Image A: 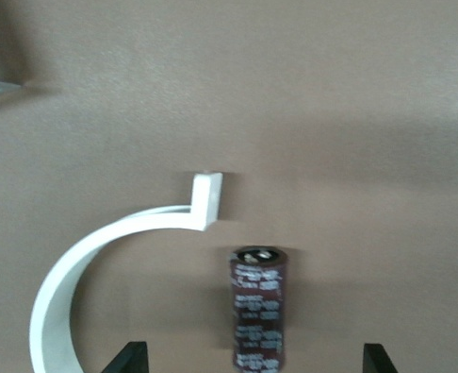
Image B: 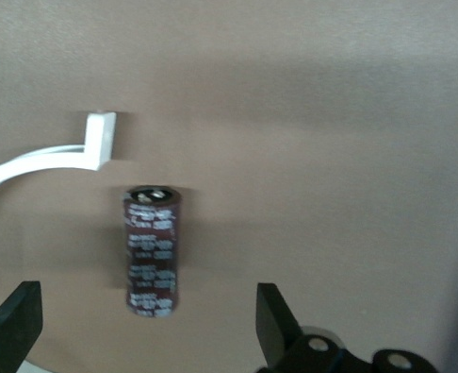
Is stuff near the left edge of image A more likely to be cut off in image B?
yes
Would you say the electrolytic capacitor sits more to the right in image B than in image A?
no
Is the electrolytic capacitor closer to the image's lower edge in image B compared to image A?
no
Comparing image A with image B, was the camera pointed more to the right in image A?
no
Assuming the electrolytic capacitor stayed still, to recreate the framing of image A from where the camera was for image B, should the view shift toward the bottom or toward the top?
toward the top
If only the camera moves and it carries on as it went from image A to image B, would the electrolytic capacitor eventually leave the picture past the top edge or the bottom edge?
the top edge
